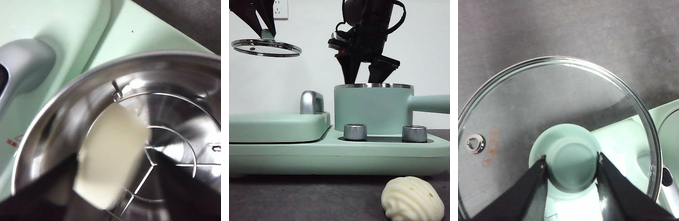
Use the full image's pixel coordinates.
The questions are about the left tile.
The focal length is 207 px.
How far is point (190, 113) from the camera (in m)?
0.141
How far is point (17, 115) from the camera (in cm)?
15.1
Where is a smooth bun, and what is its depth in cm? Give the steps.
Pixel: (110, 157)
Edges: (87, 201), (133, 110)
Size in the image = √((133 − 87)² + (201 − 110)²) = 102 px
Physical size ≈ 6.1 cm
Depth = focal length × physical size ÷ size in the image = 207 × 6.1 ÷ 102 = 12.4 cm
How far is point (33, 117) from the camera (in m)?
0.156
